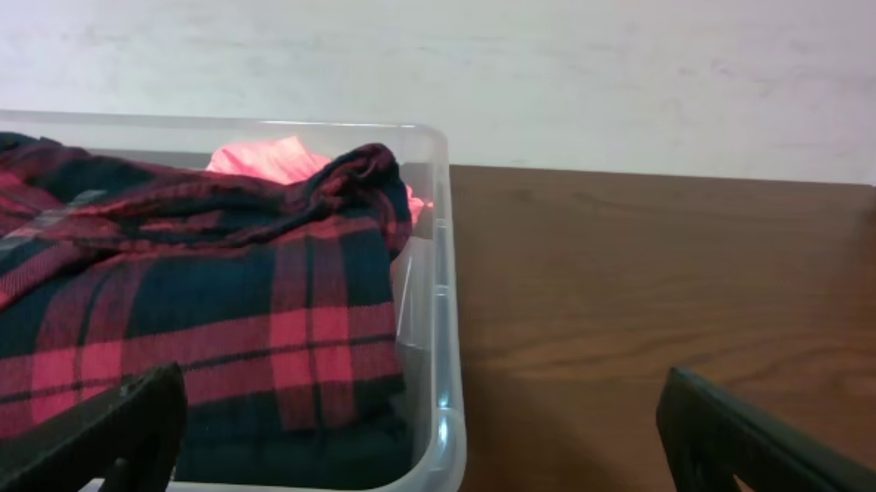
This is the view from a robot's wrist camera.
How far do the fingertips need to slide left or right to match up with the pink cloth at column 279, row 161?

Left by 0.096 meters.

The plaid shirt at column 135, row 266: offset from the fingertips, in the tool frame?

Left by 0.117 meters, then down by 0.024 meters, then forward by 0.098 meters.

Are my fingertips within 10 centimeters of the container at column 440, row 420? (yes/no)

Yes.

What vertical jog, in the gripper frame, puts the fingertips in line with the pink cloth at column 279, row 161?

Down by 0.021 meters.

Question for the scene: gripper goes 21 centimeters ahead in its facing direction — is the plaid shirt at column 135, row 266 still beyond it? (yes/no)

No.

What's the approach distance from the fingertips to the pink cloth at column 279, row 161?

0.237 meters.

